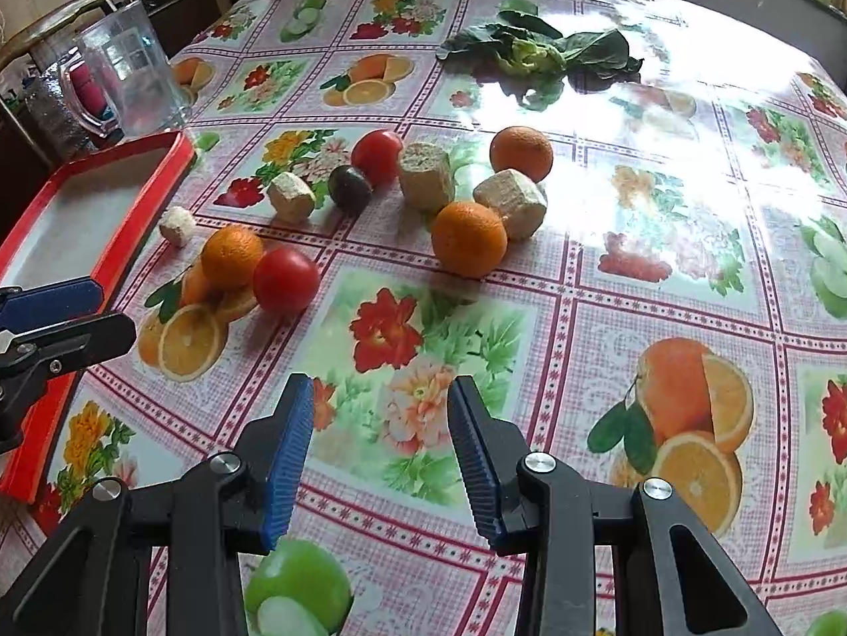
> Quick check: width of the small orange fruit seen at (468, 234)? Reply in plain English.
I'd estimate 3.5 centimeters.
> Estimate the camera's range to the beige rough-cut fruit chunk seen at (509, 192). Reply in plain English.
18.7 centimeters or so.
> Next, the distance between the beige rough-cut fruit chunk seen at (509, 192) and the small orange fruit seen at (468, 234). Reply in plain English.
About 3.5 centimeters, straight-line.
